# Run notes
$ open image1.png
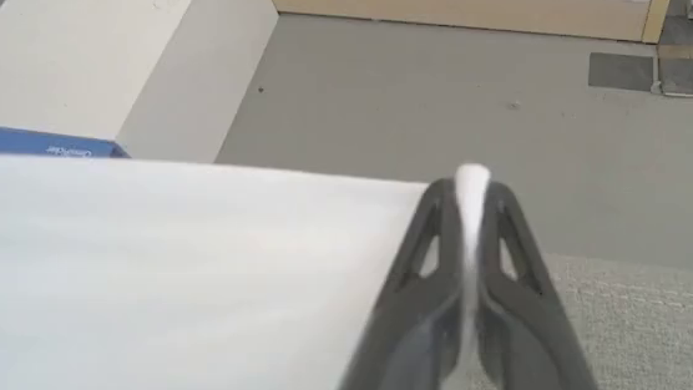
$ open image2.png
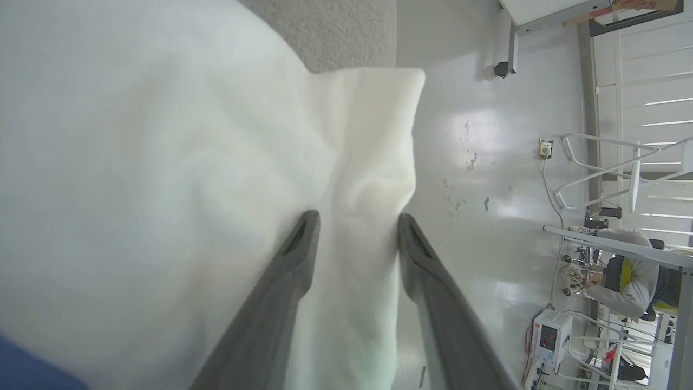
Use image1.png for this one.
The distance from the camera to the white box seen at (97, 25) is 65 cm.
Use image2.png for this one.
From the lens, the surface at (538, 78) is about 145 cm away.
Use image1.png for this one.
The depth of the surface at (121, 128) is 58 cm.
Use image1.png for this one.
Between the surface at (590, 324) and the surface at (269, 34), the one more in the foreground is the surface at (590, 324).
